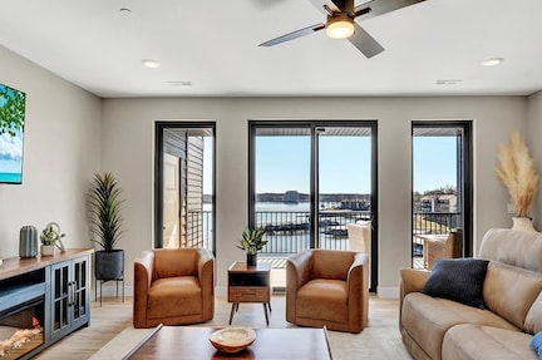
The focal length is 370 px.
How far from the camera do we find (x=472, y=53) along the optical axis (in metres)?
3.35

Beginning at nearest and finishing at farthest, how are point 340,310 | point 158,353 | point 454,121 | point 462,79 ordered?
1. point 158,353
2. point 340,310
3. point 462,79
4. point 454,121

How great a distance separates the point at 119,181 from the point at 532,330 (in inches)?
183

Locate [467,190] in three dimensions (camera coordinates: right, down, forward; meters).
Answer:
(2.62, 0.14, 4.80)

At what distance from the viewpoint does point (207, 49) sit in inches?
132

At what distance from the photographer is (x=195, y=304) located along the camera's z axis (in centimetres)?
358

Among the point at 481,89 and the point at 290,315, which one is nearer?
the point at 290,315

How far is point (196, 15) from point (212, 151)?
2.40 metres

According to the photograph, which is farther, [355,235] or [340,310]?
[355,235]

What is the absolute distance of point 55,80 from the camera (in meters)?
4.10

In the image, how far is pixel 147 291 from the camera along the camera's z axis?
3504mm

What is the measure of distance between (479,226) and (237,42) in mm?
3757

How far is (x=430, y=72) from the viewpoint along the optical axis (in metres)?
3.85

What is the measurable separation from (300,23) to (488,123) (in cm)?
324

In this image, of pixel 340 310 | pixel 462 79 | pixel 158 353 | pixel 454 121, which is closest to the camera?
pixel 158 353

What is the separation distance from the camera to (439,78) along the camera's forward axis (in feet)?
13.3

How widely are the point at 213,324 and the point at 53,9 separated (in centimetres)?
296

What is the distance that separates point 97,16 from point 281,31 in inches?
53.3

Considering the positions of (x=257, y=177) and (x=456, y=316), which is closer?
(x=456, y=316)

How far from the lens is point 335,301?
3.36m

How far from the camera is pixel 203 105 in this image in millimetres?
4941

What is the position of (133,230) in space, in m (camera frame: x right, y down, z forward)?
(-1.81, 0.67, 4.87)

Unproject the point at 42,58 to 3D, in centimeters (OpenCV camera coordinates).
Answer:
(-216, -114, 363)
